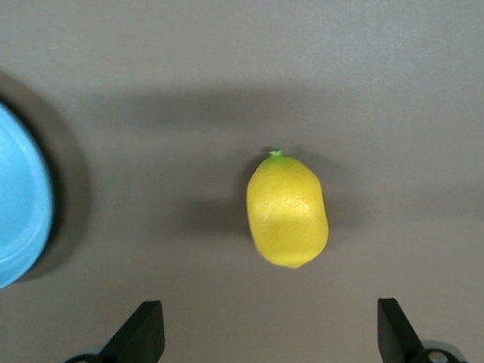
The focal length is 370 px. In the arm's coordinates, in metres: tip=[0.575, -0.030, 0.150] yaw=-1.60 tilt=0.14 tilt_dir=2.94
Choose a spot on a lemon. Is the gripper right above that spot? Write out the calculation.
Lemon: pixel (287, 212)
Going straight down, the gripper lands at: (281, 221)
Error right in the image ≈ 0.005 m
Error up in the image ≈ 0.006 m
Image right, in the arm's axes = (cos(yaw), sin(yaw)) = (cos(-1.60), sin(-1.60)) = (-0.029, -1.000)
Image up, in the arm's axes = (-sin(yaw), cos(yaw)) = (1.000, -0.029)
Move = error right * image right + error up * image up = 0.005 * (-0.029, -1.000) + 0.006 * (1.000, -0.029) = (0.006, -0.005) m
New position = tip + move = (0.575, -0.030) + (0.006, -0.005) = (0.581, -0.035) m
Distance to move = sqrt(0.006^2 + (-0.005)^2) = 0.008 m
Lined up (within 0.02 m)? 0.008 < 0.02, so yes
